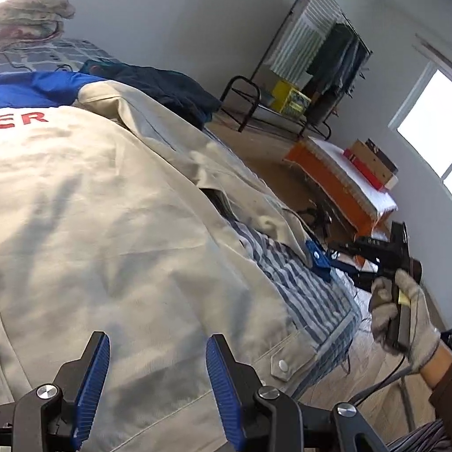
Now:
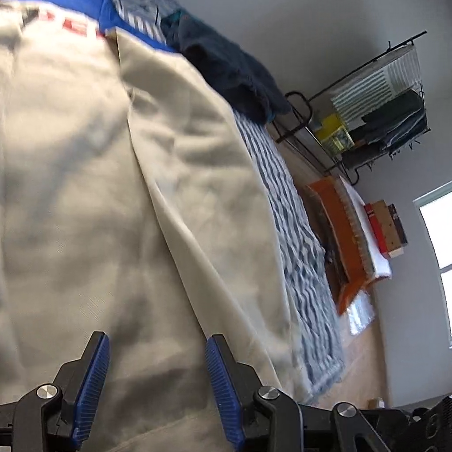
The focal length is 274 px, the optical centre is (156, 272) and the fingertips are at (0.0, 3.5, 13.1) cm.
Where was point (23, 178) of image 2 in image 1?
[1, 270]
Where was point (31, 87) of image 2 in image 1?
out of view
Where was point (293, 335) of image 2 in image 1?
[278, 308]
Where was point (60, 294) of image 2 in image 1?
[50, 340]
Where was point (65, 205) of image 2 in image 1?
[38, 278]
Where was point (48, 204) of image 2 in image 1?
[26, 282]
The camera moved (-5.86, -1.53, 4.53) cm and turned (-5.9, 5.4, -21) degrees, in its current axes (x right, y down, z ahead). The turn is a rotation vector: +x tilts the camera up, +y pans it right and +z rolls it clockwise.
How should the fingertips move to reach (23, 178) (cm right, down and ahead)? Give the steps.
Match in image 1: (1, 270)
Lens distortion: too large to triangulate
Depth: about 15.6 cm
Right of the camera: about -8.7 cm
Down from the camera: about -6.1 cm
Offset = (right, down, depth) - fingertips = (-8.7, -6.1, 15.6) - (0.0, 3.5, 13.1) = (-8.7, -9.6, 2.5) cm
Between the fingers? no
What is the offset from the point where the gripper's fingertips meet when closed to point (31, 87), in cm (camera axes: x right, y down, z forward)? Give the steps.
Match in image 1: out of view, so can't triangulate
Depth: about 18.0 cm
Right of the camera: about -10.9 cm
Down from the camera: about -16.1 cm
Offset = (right, down, depth) - fingertips = (-10.9, -16.1, 18.0) - (0.0, 3.5, 13.1) = (-10.9, -19.6, 4.9) cm
Between the fingers? no
